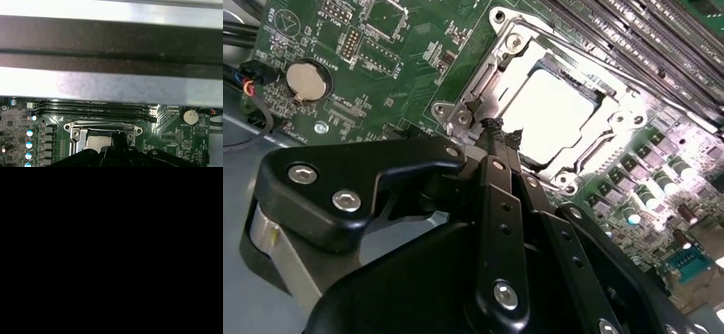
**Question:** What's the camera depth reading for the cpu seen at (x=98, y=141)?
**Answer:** Its depth is about 17.2 centimetres.

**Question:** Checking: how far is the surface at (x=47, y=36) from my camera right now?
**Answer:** It's roughly 3.1 centimetres from the lens.

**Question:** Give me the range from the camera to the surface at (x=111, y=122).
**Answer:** 17.9 centimetres from the camera.

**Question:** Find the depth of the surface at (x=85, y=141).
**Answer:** Depth: 17.4 centimetres.

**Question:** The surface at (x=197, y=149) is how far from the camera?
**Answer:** Its depth is about 18.4 centimetres.

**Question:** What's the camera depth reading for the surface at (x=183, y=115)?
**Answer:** That's 17.9 centimetres.

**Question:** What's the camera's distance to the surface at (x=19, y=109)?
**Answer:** Around 17.7 centimetres.

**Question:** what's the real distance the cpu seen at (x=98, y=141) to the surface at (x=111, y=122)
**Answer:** Estimated: 2.9 centimetres.

